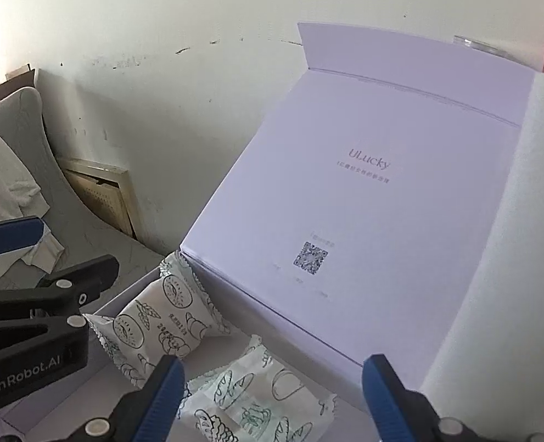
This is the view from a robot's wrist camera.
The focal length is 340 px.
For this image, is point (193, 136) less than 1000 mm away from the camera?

Yes

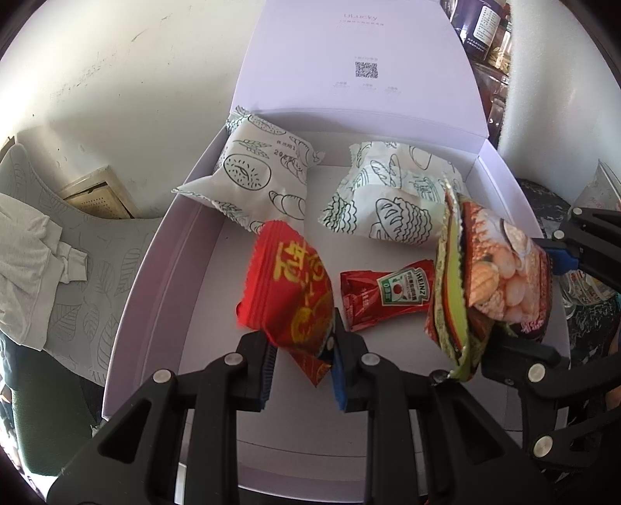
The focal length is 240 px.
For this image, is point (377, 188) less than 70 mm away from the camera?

No

